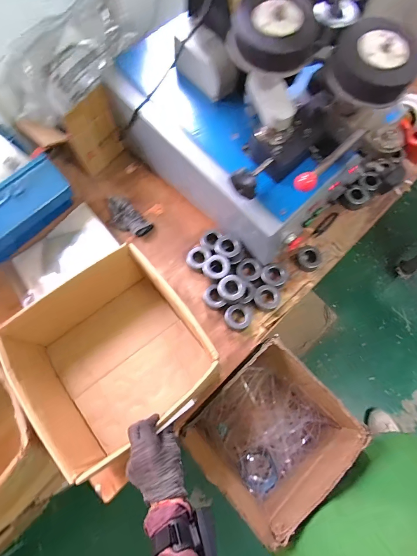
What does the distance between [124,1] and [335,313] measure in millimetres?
1294

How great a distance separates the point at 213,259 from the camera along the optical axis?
0.743m

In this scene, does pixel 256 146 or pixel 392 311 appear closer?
pixel 256 146

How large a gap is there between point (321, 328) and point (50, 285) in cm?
107.0

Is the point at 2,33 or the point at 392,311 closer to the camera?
the point at 2,33

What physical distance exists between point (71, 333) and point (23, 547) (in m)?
0.945

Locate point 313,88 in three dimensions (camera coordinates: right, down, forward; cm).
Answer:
(22.5, -40.4, 65.8)

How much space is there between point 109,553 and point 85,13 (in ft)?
5.899

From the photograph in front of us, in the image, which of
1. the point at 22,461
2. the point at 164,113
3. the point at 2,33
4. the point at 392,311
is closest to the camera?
the point at 22,461

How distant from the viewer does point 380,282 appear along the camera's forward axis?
1418 mm

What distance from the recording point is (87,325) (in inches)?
29.74

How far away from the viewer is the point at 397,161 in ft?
2.883

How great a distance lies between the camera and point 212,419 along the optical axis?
2.983 feet

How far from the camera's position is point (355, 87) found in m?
0.501

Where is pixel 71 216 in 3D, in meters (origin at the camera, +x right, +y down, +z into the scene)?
(-0.370, -0.165, 0.834)

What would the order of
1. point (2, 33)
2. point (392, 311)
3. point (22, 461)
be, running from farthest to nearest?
point (392, 311) > point (2, 33) > point (22, 461)

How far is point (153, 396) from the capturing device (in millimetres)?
689

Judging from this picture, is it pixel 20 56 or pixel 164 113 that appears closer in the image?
pixel 20 56

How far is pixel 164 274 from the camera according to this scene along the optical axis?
2.728 feet

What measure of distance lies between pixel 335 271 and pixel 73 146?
114.8 cm

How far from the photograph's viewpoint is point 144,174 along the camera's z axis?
931 mm

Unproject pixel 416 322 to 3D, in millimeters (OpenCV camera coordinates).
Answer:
(911, 196, 1352)

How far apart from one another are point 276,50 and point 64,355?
74.2 cm
